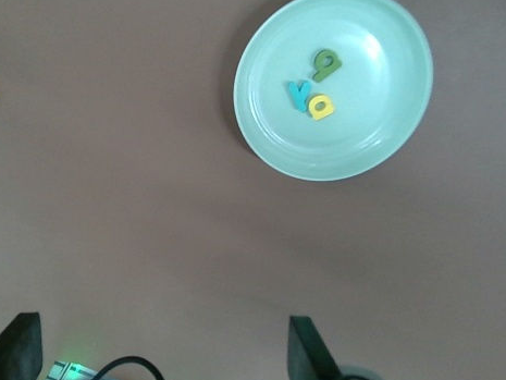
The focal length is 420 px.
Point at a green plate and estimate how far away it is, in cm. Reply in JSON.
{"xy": [281, 142], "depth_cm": 47.0}
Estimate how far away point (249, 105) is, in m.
0.451
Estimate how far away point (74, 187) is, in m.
0.515
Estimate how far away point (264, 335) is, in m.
0.601
